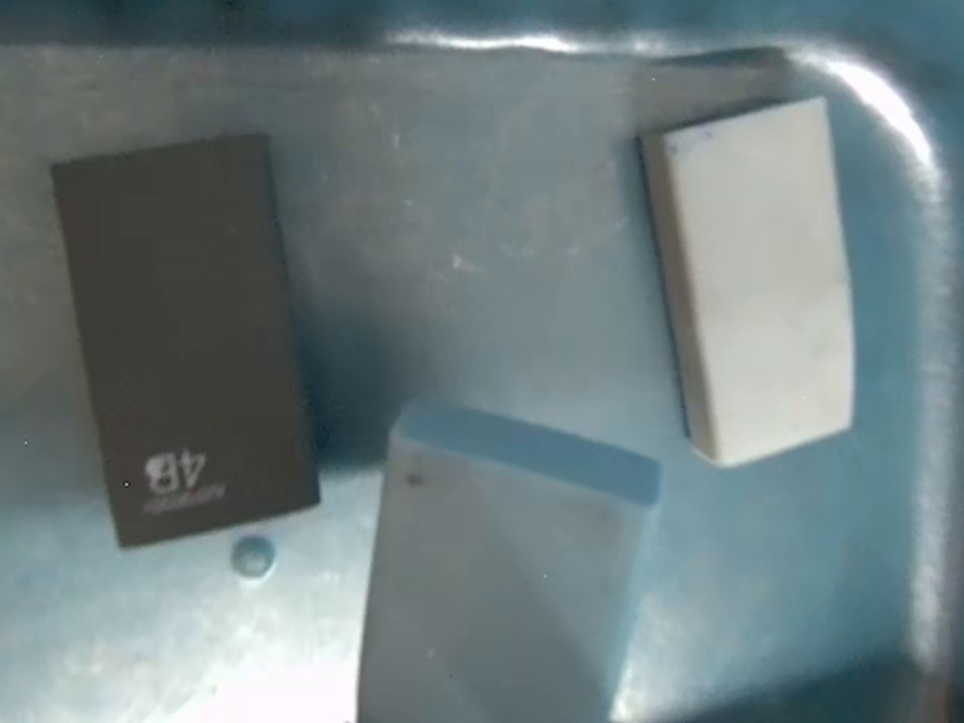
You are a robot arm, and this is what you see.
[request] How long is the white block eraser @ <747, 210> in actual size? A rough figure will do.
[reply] About 0.04 meters, I think.
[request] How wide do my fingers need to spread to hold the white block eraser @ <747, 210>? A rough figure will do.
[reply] Close to 0.03 meters.
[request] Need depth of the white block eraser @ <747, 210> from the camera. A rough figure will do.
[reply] 0.13 meters from the camera.
